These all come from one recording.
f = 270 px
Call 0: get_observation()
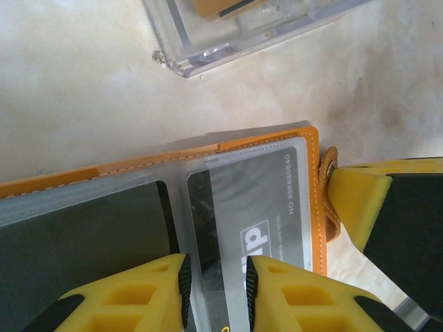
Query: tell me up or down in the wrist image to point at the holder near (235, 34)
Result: up
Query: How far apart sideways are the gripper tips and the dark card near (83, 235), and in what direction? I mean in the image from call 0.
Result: left: 4.0 centimeters
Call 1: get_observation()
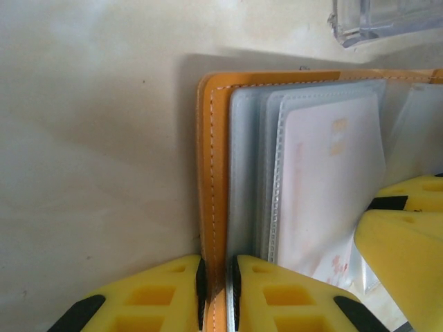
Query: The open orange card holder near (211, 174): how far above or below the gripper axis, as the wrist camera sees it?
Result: up: 3.7 centimeters
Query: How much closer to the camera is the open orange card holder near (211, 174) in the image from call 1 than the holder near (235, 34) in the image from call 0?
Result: 2.9 centimeters
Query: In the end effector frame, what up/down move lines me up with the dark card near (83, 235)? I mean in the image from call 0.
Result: up: 2.0 centimeters
